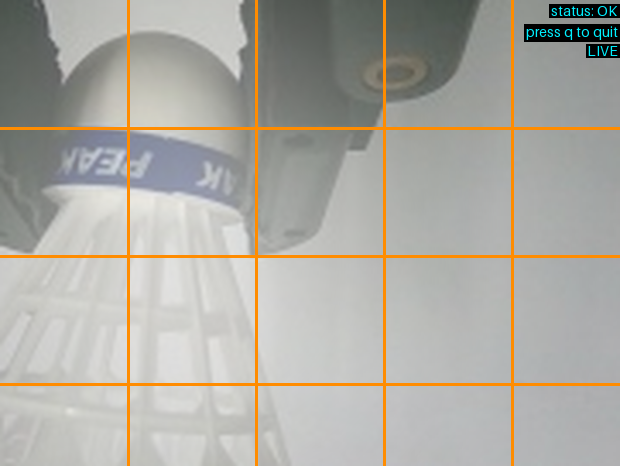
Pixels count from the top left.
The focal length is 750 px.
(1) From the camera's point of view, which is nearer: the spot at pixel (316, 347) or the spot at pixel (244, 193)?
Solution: the spot at pixel (244, 193)
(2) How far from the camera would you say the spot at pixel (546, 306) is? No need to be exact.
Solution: 21 cm
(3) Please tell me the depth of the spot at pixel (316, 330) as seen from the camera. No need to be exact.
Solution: 21 cm
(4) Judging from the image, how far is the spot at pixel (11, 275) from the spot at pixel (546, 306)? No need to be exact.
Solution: 15 cm
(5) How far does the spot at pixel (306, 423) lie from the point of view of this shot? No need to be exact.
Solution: 22 cm
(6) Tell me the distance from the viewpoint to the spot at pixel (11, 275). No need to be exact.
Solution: 20 cm
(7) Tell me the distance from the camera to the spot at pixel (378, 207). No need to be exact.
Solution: 21 cm
